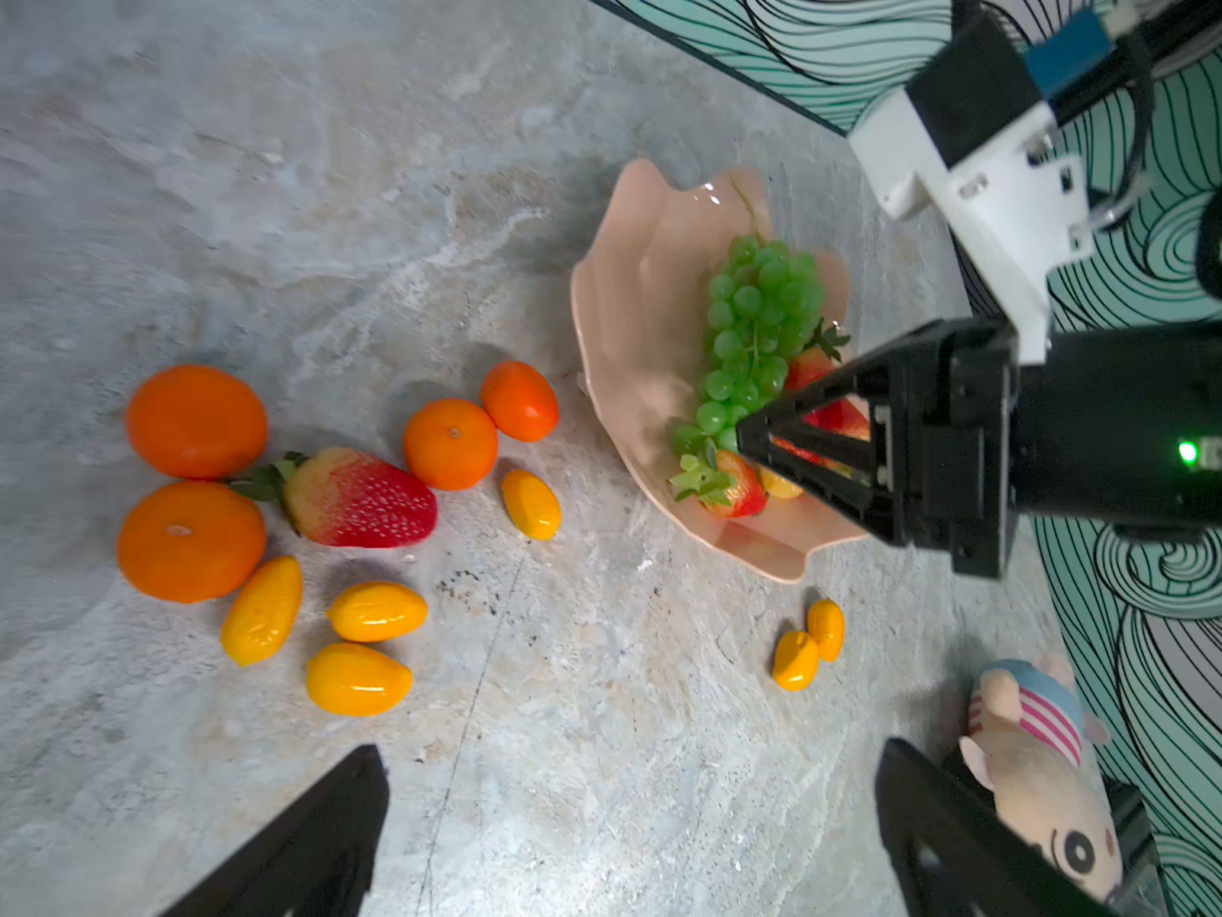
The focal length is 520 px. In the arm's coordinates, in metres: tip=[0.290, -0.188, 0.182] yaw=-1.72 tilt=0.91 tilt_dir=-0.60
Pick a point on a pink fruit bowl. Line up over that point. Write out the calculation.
Pink fruit bowl: pixel (667, 231)
Going straight down, the gripper lands at: (440, 703)
Offset right in the image ≈ 0.105 m
Offset up in the image ≈ 0.264 m
Image right, in the arm's axes = (cos(yaw), sin(yaw)) = (cos(-1.72), sin(-1.72)) = (-0.149, -0.989)
Image up, in the arm's axes = (-sin(yaw), cos(yaw)) = (0.989, -0.149)
Move = offset right × image right + offset up × image up = 0.105 × (-0.149, -0.989) + 0.264 × (0.989, -0.149) = (0.245, -0.143) m
Target = tip + move = (0.290, -0.188) + (0.245, -0.143) = (0.535, -0.331) m
Length of the move = √(0.245² + (-0.143)²) = 0.284 m
Lined up already (within 0.02 m)? 0.284 ≥ 0.02, so no
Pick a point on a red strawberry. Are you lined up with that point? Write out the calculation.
Red strawberry: pixel (351, 501)
Going straight down, the gripper lands at: (440, 703)
Offset right in the image ≈ -0.049 m
Offset up in the image ≈ 0.077 m
Image right, in the arm's axes = (cos(yaw), sin(yaw)) = (cos(-1.72), sin(-1.72)) = (-0.149, -0.989)
Image up, in the arm's axes = (-sin(yaw), cos(yaw)) = (0.989, -0.149)
Move = offset right × image right + offset up × image up = -0.049 × (-0.149, -0.989) + 0.077 × (0.989, -0.149) = (0.083, 0.037) m
Target = tip + move = (0.290, -0.188) + (0.083, 0.037) = (0.373, -0.151) m
Length of the move = √(0.083² + 0.037²) = 0.091 m
Lined up (within 0.02 m)? 0.091 ≥ 0.02, so no
